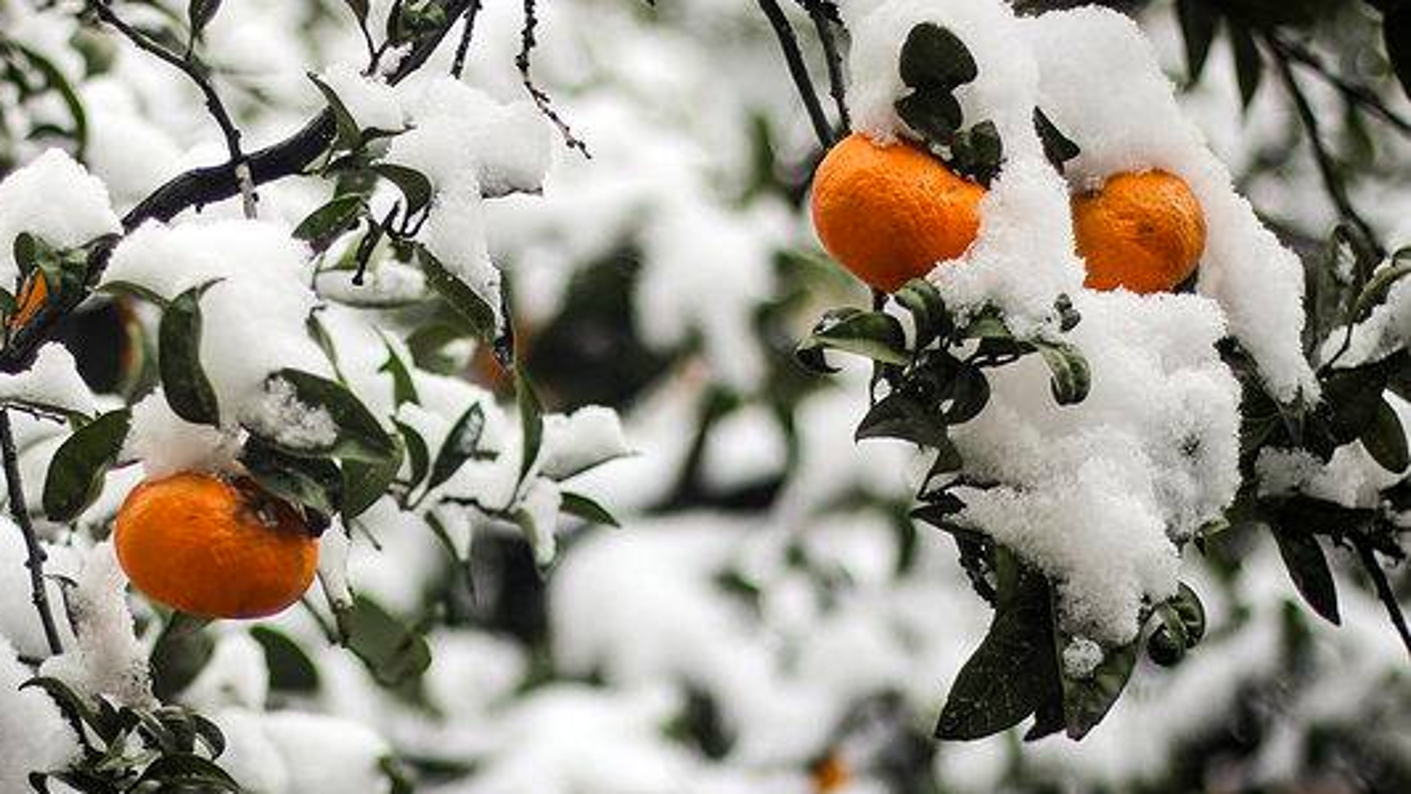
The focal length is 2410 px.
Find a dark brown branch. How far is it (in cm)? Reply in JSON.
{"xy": [27, 530], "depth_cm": 79.1}
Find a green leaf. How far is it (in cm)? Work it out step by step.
Location: (1007, 662)
Endpoints: (972, 739), (1044, 578)
Apparent span = √((1044 - 972)² + (739 - 578)²) = 176 px
Actual span ≈ 5.3 cm
Distance = focal length × actual span / apparent span = 2410 × 5.3 / 176 = 72.6 cm
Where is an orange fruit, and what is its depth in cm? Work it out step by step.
Location: (215, 546)
Endpoints: (115, 525), (316, 570)
Apparent span = √((316 - 115)² + (570 - 525)²) = 206 px
Actual span ≈ 6.3 cm
Distance = focal length × actual span / apparent span = 2410 × 6.3 / 206 = 73.7 cm
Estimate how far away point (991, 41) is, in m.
0.75
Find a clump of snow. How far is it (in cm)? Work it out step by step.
Location: (1176, 152)
Endpoints: (1052, 14), (1317, 390)
Apparent span = √((1317 - 1052)² + (390 - 14)²) = 460 px
Actual span ≈ 15.0 cm
Distance = focal length × actual span / apparent span = 2410 × 15.0 / 460 = 78.6 cm
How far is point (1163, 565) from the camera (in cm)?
72.2
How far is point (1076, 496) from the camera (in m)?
0.72
